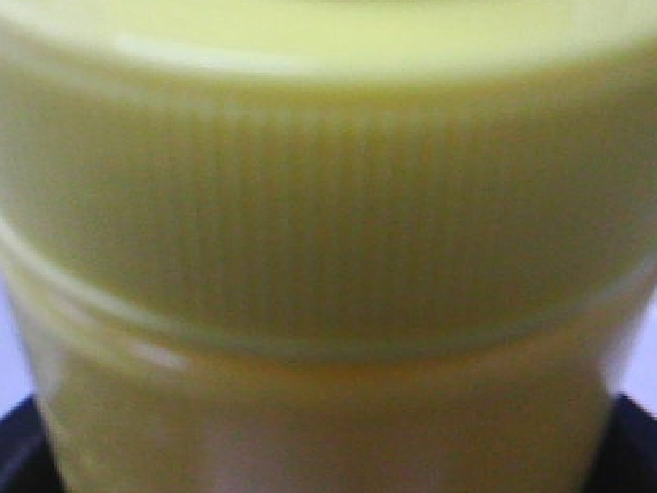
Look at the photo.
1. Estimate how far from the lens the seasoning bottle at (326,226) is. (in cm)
4.0 cm
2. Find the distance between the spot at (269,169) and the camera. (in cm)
3.8 cm
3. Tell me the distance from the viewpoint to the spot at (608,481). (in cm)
6.5 cm
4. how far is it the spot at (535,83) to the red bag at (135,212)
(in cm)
I can't answer that: there isn't a red bag in the photo.
